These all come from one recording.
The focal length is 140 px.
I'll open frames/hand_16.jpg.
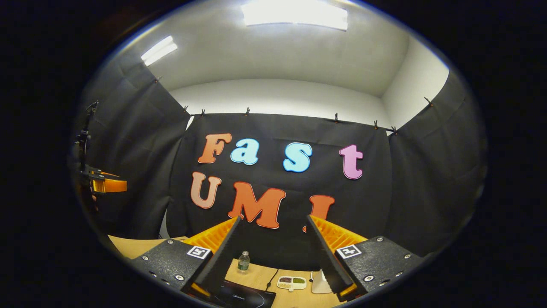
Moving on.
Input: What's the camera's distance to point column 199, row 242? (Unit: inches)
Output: 3.1 in
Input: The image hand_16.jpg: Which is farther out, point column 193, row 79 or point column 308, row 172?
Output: point column 193, row 79
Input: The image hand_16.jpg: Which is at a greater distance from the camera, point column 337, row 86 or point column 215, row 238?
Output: point column 337, row 86
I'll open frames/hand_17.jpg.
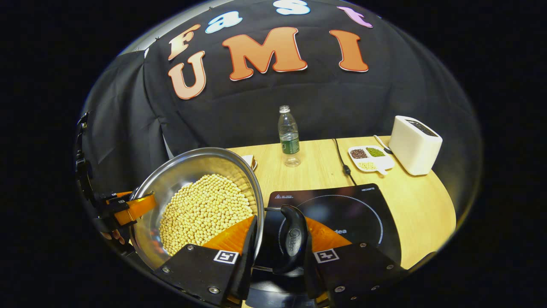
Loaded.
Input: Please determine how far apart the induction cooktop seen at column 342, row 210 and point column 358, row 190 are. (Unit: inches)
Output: 2.6 in
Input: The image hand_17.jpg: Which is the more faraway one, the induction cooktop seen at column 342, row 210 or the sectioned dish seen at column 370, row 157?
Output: the sectioned dish
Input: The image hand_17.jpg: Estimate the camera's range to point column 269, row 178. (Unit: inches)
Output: 16.8 in
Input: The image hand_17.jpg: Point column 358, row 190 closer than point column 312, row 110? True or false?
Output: true
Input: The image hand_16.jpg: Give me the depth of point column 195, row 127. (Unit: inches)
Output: 41.4 in
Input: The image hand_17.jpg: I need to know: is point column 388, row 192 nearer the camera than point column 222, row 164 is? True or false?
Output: false
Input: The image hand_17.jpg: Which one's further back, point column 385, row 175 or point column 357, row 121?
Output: point column 357, row 121
